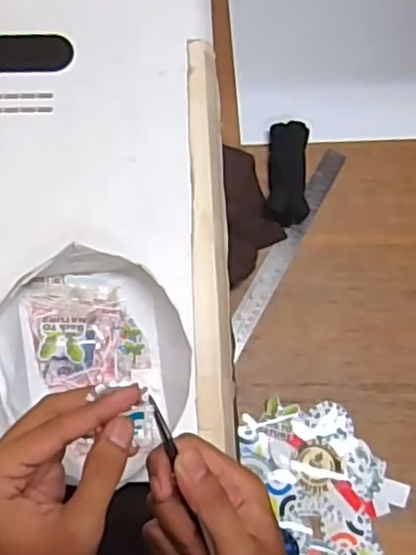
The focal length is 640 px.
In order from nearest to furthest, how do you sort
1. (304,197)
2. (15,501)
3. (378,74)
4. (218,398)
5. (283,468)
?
(15,501) < (218,398) < (283,468) < (304,197) < (378,74)

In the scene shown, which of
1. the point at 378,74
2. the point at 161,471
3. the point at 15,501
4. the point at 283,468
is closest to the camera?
the point at 15,501

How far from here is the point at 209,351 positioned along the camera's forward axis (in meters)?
0.586

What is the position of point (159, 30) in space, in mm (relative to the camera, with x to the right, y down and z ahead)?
(-51, -249, 665)

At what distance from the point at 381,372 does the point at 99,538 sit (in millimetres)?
511

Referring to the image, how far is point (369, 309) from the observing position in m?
0.780

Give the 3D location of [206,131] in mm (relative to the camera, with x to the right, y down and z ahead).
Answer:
(-3, -143, 649)

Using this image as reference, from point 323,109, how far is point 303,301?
0.416 meters

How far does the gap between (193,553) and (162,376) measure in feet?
0.732

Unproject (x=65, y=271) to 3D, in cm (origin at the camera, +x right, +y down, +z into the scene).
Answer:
(-12.6, -0.5, 55.8)

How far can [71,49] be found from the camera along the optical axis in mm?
657

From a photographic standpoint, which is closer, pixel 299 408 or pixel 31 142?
pixel 31 142

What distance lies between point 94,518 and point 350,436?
1.554 feet

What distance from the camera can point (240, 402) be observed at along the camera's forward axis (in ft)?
2.410

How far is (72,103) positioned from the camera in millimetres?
641

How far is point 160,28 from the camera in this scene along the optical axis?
26.19 inches

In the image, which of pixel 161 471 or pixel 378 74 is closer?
pixel 161 471

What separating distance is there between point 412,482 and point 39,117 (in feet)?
1.850

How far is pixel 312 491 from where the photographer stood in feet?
2.329

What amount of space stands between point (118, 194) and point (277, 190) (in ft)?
0.826

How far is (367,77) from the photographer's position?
41.13 inches

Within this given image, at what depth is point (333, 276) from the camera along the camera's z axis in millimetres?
790

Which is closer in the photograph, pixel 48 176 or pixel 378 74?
pixel 48 176
